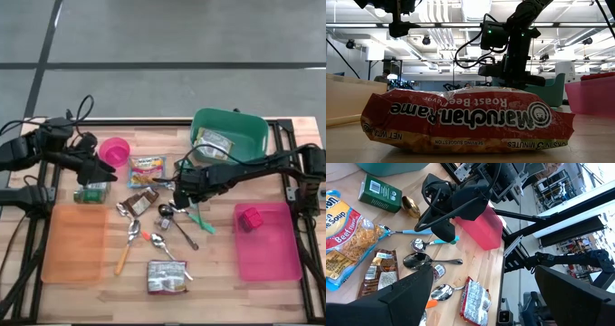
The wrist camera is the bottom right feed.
Please say if the green box located at 379,193 is on the left or right of the tool. Tell me briefly. Answer: Left.
Along the gripper frame's vertical axis, how far is the green box located at 379,193 from where the gripper points? Tell me briefly. Answer: Should be 0.055 m up.
